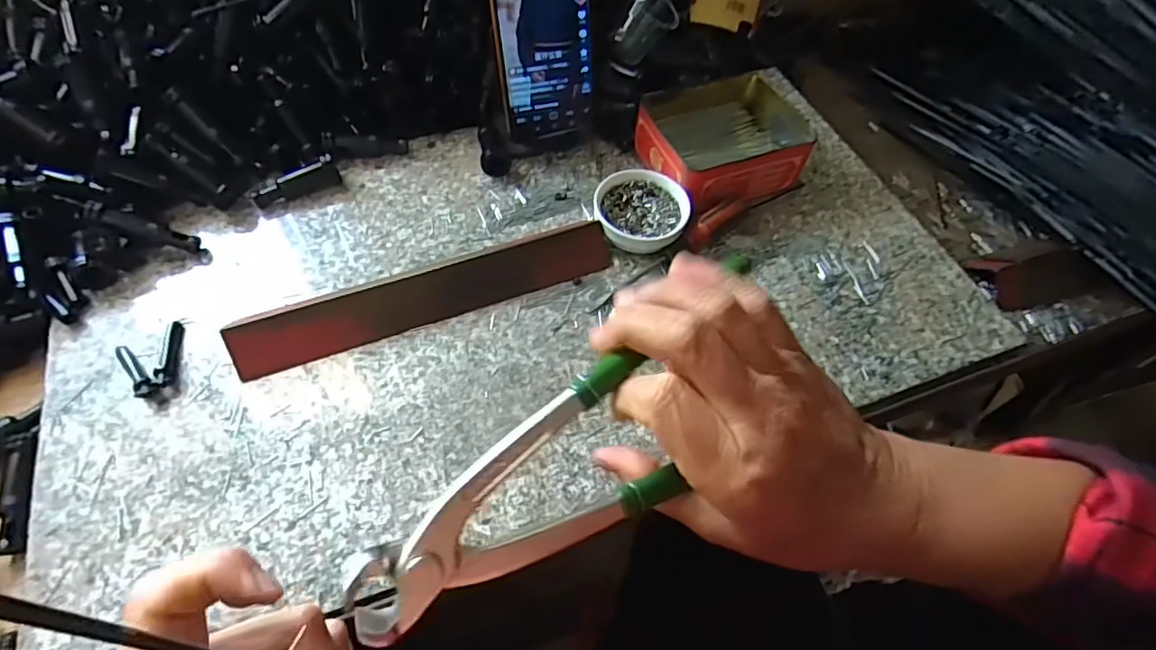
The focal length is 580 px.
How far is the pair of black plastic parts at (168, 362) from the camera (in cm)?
36.7
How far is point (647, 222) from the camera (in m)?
0.433
